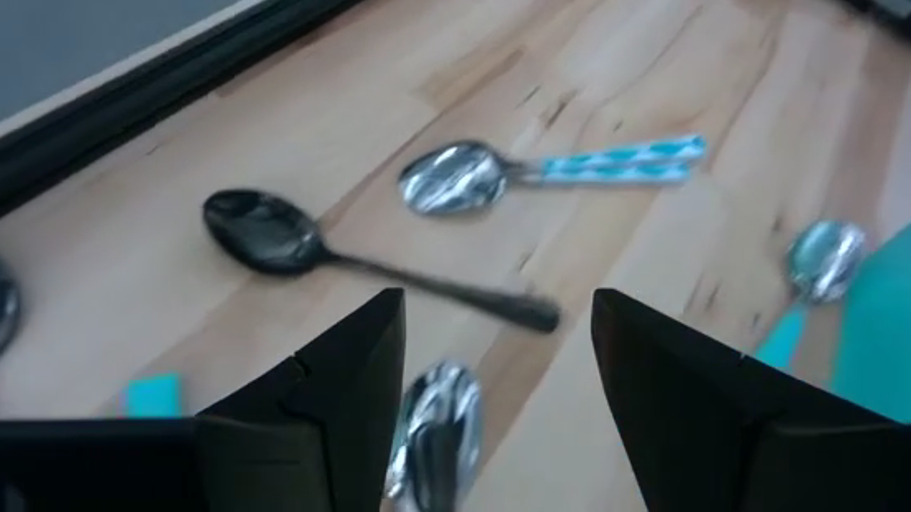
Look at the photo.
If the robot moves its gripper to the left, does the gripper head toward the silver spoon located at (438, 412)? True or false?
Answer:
True
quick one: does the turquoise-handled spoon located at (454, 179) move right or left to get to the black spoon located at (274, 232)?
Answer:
Left
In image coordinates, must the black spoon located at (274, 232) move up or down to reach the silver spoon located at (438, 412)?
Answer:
Down
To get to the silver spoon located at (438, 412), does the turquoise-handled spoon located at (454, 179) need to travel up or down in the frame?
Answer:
Down
